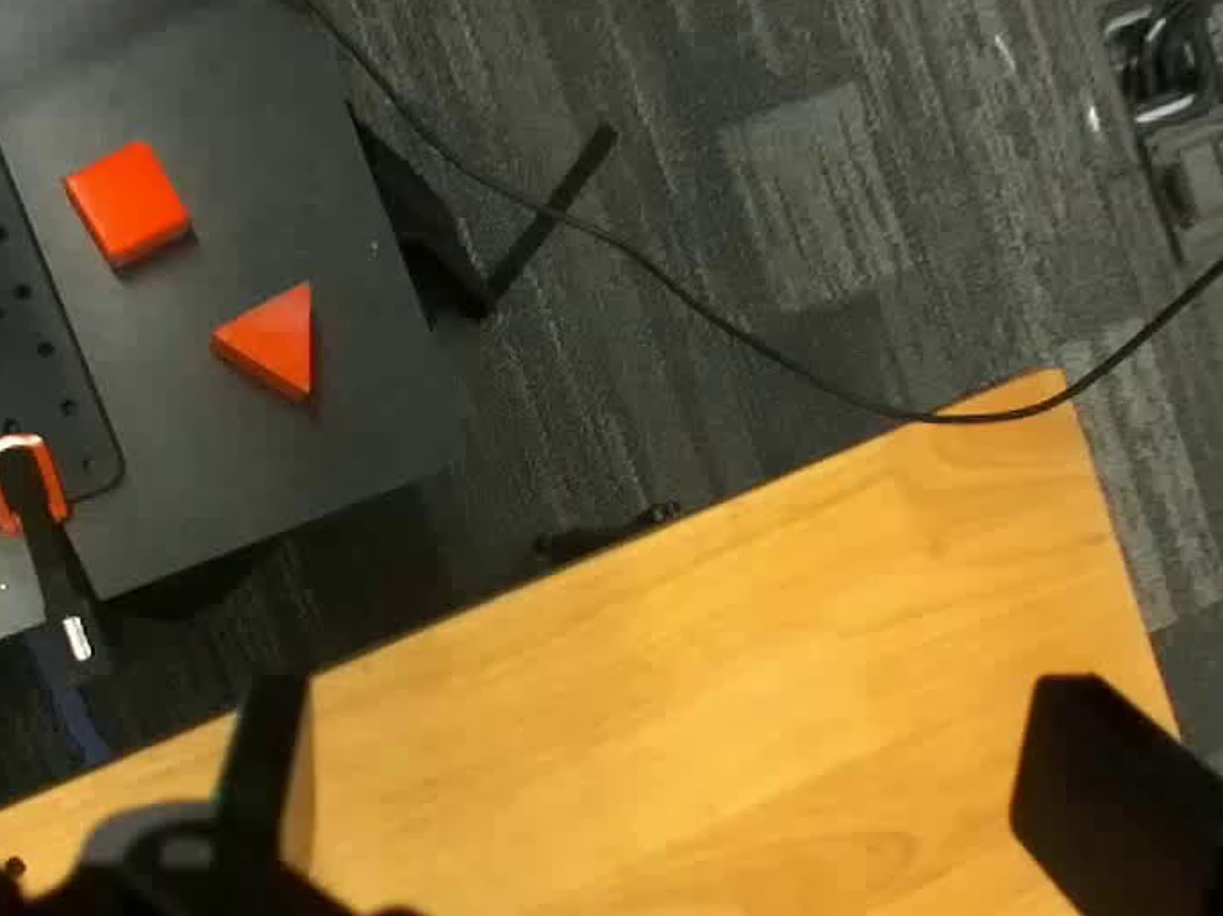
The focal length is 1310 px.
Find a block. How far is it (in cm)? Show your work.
Pixel: (131, 209)
Opposite edges: (103, 159), (154, 251)
Span in the image = √((154 − 103)² + (251 − 159)²) = 105 px
True span ≈ 4.3 cm
Depth = focal length × true span / span in the image = 1310 × 4.3 / 105 = 53.6 cm
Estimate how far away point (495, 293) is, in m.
1.366
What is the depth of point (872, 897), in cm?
66.2
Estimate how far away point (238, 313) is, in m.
0.588
